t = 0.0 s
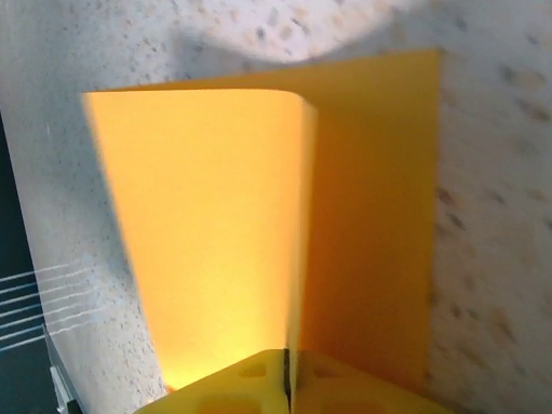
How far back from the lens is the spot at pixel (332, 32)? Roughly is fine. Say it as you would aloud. Seventy-three millimetres
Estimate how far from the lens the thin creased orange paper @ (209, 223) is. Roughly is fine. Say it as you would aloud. One hundred nine millimetres
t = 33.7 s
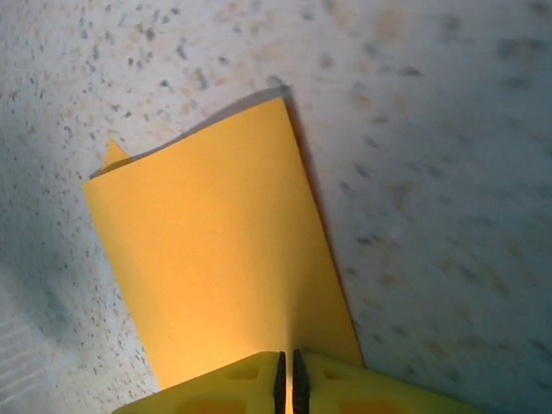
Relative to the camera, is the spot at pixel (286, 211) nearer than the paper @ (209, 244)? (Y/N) Y
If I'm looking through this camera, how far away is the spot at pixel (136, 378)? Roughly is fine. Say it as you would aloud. One hundred sixty-four millimetres
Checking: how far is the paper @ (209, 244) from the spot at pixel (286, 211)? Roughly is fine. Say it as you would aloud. Twenty-nine millimetres
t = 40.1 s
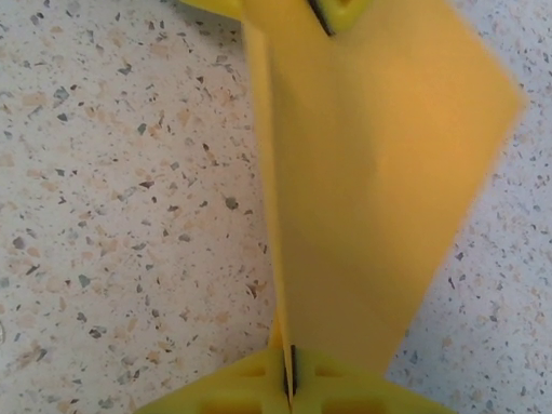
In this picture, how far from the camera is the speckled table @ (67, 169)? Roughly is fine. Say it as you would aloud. One hundred five millimetres
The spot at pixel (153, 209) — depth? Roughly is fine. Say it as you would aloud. One hundred ten millimetres
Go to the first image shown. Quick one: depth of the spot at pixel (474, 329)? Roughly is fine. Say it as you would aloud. Sixty-one millimetres
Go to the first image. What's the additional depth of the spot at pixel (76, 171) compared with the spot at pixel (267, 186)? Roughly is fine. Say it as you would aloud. One hundred sixty-seven millimetres
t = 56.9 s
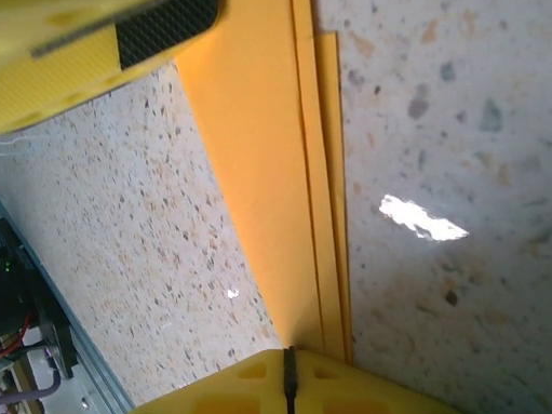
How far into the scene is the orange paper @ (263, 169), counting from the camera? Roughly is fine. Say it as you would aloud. Eighty-two millimetres
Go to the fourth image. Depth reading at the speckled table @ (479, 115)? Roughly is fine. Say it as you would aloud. Fifty millimetres
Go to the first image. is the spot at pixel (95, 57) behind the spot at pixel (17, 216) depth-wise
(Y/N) N
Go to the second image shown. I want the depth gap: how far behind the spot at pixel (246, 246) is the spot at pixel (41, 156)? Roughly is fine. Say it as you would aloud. Seventy-eight millimetres
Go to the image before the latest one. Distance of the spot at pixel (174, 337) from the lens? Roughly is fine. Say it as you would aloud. One hundred five millimetres
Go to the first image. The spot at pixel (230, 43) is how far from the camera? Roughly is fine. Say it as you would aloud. Ninety-nine millimetres
